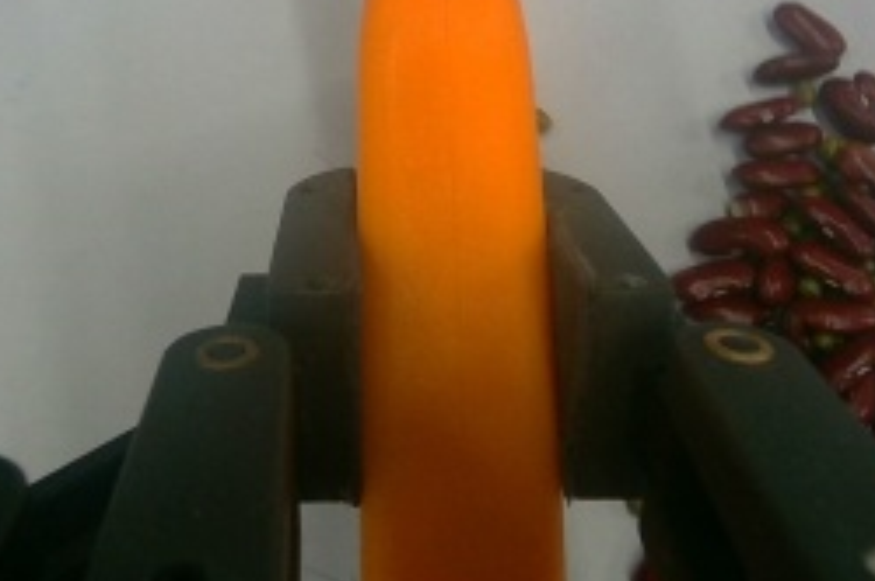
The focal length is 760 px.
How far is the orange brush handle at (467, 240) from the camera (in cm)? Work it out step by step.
Real span ≈ 2.1 cm
Opposite edges: (362, 242), (547, 240)
Span in the image = √((547 - 362)² + (242 - 240)²) = 185 px
Distance = focal length · real span / span in the image = 760 · 2.1 / 185 = 8.6 cm
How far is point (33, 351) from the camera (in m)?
0.16
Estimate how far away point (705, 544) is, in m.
0.07
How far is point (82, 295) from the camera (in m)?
0.16
